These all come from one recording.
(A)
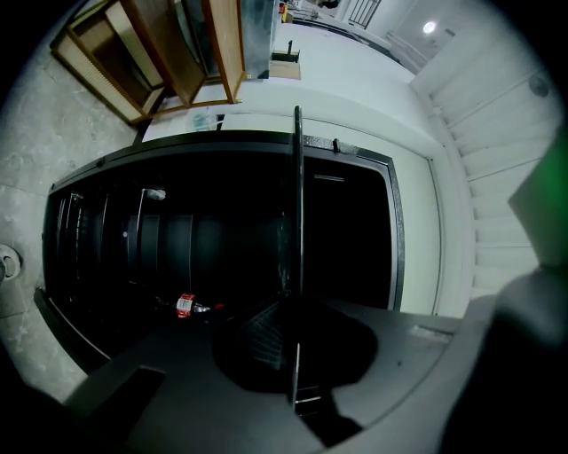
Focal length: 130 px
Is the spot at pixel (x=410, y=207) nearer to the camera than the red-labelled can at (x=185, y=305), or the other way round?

The red-labelled can at (x=185, y=305).

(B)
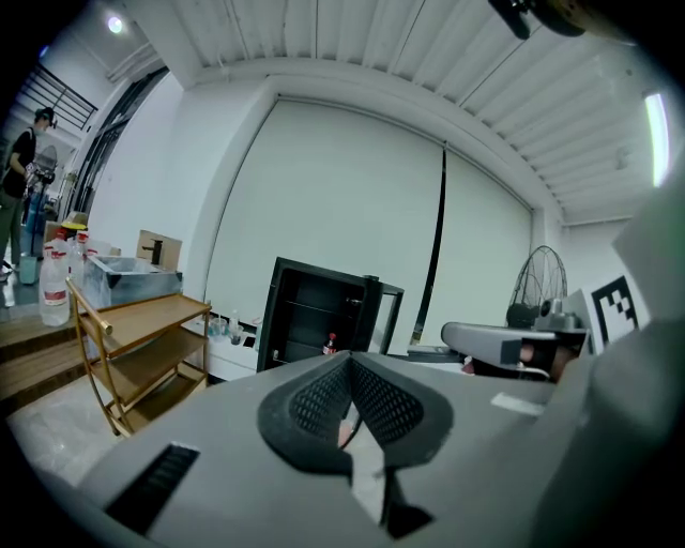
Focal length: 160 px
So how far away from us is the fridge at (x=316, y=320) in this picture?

34.2 in.

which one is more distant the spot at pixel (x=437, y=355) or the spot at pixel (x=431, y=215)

The spot at pixel (x=437, y=355).

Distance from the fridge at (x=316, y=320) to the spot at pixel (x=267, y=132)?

63.1 in.

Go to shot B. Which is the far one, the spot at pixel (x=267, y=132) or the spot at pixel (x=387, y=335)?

The spot at pixel (x=267, y=132).

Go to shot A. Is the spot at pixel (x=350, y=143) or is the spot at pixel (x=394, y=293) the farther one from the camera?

The spot at pixel (x=350, y=143).

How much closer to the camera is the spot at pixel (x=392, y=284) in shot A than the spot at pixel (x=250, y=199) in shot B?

36.6 in.

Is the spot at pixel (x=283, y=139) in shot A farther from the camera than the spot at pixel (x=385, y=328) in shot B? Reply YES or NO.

NO.

